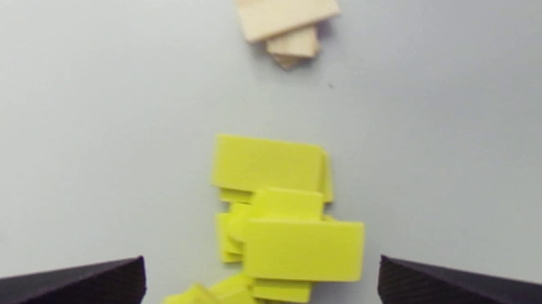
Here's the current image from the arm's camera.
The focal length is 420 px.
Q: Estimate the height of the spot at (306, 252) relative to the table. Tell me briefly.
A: It's 3.1 cm up.
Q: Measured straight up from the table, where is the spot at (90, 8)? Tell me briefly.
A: Its height is 0.0 cm.
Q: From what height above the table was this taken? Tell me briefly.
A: The camera is at 17.8 cm.
